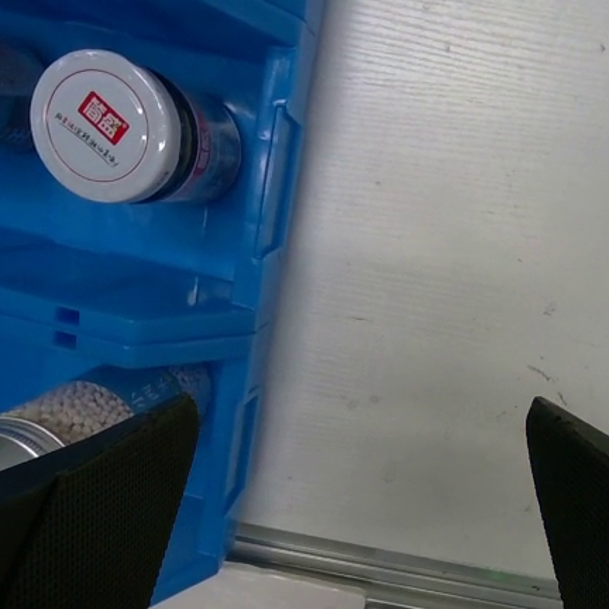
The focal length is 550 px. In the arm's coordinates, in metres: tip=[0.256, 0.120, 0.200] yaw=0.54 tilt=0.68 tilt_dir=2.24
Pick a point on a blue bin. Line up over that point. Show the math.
Blue bin: pixel (55, 285)
Where the gripper would land: (407, 307)
Gap right in the image ≈ -0.158 m
Gap up in the image ≈ 0.022 m
Image right, in the arm's axes = (cos(yaw), sin(yaw)) = (cos(0.54), sin(0.54)) = (0.858, 0.514)
Image up, in the arm's axes = (-sin(yaw), cos(yaw)) = (-0.514, 0.858)
Move = gap right * image right + gap up * image up = -0.158 * (0.858, 0.514) + 0.022 * (-0.514, 0.858) = (-0.147, -0.062) m
Goal = tip + move = (0.256, 0.120) + (-0.147, -0.062) = (0.109, 0.058) m
Length of the move = sqrt((-0.147)^2 + (-0.062)^2) = 0.160 m
Lined up to begin with (within 0.02 m)? 0.160 >= 0.02, so no
